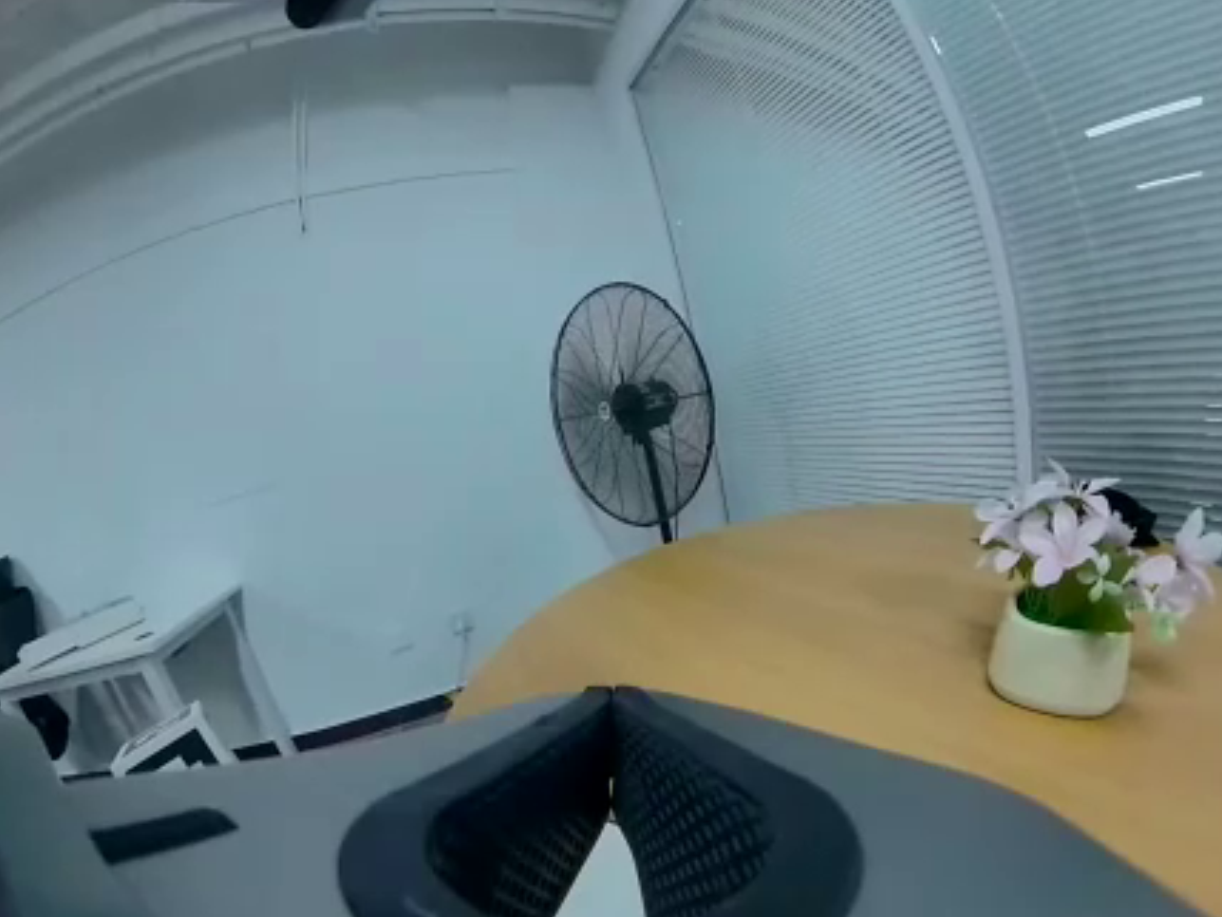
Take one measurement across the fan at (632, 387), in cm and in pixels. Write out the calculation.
Actual size ≈ 80.6 cm
Endpoints: (632, 286), (632, 522)
Apparent size = 522 − 286 = 236 px
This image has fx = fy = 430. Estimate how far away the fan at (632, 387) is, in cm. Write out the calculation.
Distance = focal length × actual size ÷ apparent size = 430 × 80.6 ÷ 236 = 146.9 cm
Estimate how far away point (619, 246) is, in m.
1.72
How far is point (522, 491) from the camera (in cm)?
168.1
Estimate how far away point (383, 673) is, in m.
1.56
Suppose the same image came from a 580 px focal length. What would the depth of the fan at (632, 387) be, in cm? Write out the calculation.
Distance = focal length × actual size ÷ apparent size = 580 × 80.6 ÷ 236 = 198.1 cm
